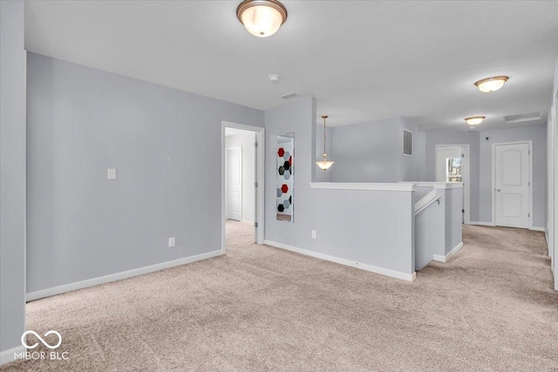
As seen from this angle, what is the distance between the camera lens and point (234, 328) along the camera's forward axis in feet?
7.58

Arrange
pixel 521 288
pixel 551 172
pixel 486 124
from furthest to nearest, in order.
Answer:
pixel 486 124 > pixel 551 172 > pixel 521 288

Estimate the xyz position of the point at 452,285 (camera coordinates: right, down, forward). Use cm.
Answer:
(199, 114, 324)

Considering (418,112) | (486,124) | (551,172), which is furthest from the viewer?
(486,124)

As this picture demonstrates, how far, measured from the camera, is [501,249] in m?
4.89

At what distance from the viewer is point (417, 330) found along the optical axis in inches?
89.1

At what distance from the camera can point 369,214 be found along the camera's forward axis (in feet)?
12.4

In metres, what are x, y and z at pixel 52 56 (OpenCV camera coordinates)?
(-2.34, -1.34, 2.93)

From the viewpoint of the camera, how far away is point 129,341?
6.94 ft

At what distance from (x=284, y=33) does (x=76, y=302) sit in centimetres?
323

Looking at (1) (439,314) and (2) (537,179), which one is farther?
(2) (537,179)

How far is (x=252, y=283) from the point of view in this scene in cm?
329

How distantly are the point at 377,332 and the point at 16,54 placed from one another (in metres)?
3.29

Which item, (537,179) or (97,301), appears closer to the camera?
(97,301)

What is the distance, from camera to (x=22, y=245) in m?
1.99

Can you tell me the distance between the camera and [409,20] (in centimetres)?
229

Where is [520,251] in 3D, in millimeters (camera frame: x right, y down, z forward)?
(4069, 1104, 4781)

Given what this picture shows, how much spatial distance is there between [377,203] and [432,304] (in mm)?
1349

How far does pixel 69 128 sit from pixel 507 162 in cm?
909

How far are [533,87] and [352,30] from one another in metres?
3.26

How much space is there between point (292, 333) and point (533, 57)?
12.1 ft

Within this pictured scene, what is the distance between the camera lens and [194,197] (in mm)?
4180
